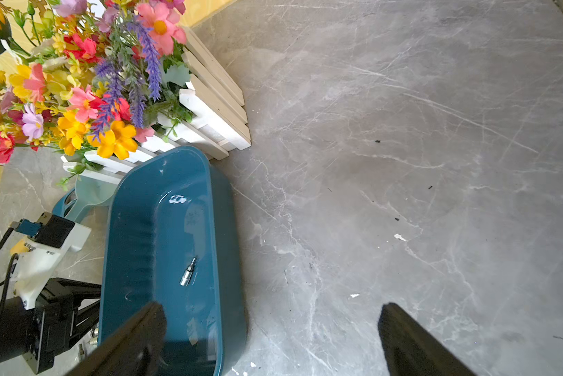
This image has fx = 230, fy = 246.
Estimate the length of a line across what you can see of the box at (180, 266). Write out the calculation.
True span ≈ 17.1 cm
Edges: (103, 266), (240, 266)
Apparent span = 240 − 103 = 137 px
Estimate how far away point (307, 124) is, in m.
0.296
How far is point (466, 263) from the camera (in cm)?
19.8
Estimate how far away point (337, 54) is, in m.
0.305
